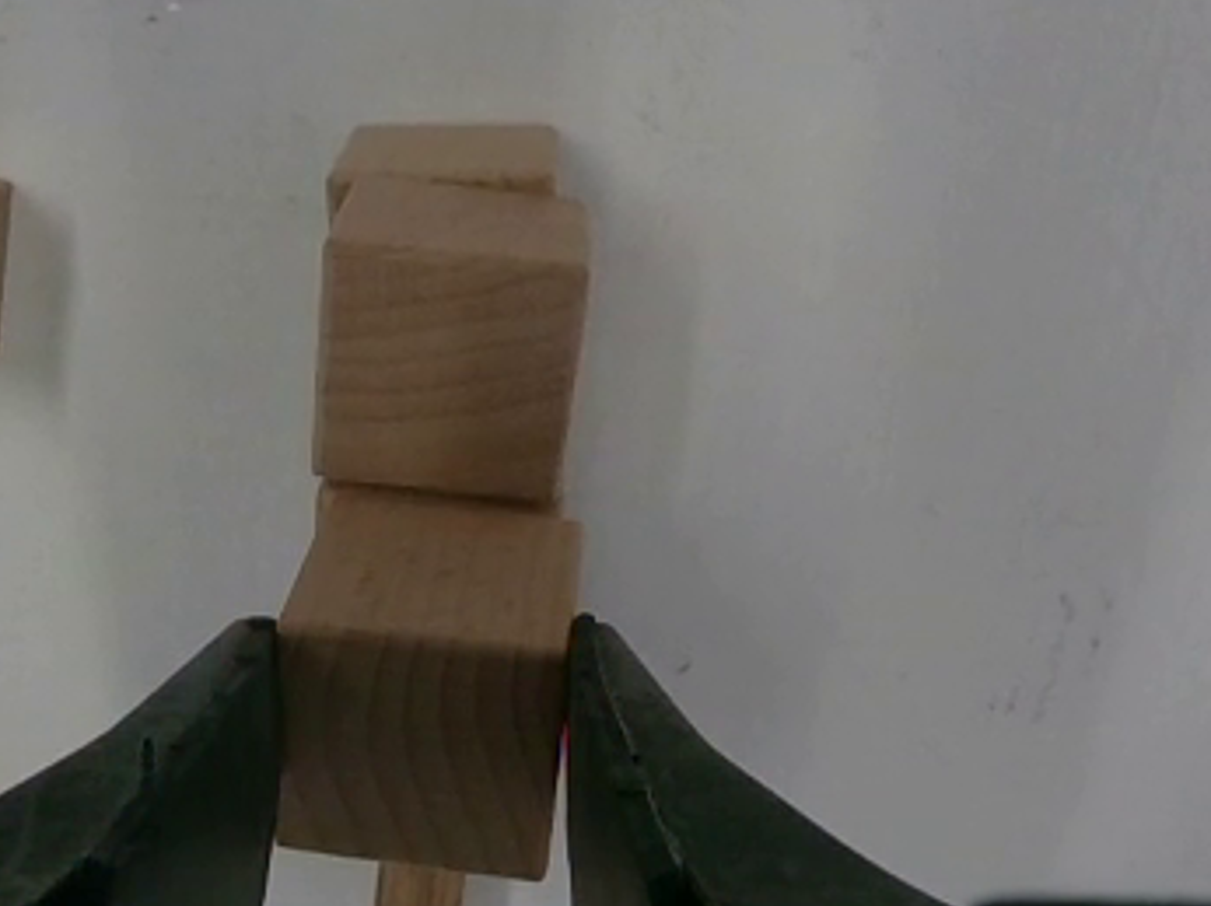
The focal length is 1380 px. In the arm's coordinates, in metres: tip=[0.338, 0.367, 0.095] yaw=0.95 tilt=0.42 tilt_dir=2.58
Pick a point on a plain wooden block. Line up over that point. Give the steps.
Plain wooden block: pixel (425, 620)
Spot straight below the gripper: (424, 646)
Gap right in the image ≈ 0.000 m
Gap up in the image ≈ 0.006 m
Image right, in the arm's axes = (cos(yaw), sin(yaw)) = (cos(0.95), sin(0.95)) = (0.582, 0.813)
Image up, in the arm's axes = (-sin(yaw), cos(yaw)) = (-0.813, 0.582)
Move = gap right * image right + gap up * image up = 0.000 * (0.582, 0.813) + 0.006 * (-0.813, 0.582) = (-0.005, 0.003) m
Goal = tip + move = (0.338, 0.367) + (-0.005, 0.003) = (0.333, 0.370) m
Length of the move = sqrt((-0.005)^2 + 0.003^2) = 0.006 m
Lined up before the move (within 0.02 m)? 0.006 < 0.02, so yes
